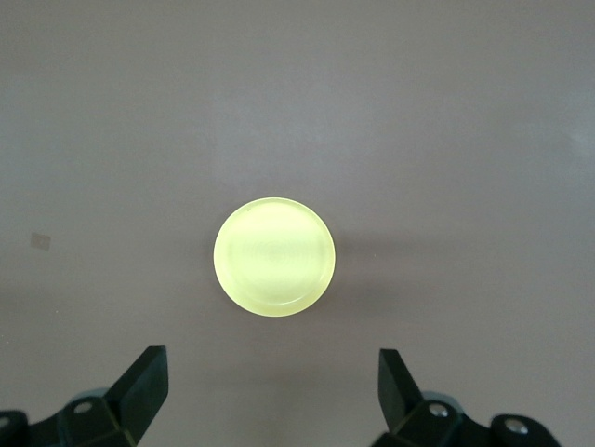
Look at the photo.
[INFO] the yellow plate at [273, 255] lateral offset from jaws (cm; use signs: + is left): 2.6
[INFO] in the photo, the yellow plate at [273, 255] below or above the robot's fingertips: above
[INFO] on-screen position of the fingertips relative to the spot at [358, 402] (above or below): above
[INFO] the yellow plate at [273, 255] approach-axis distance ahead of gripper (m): 0.399
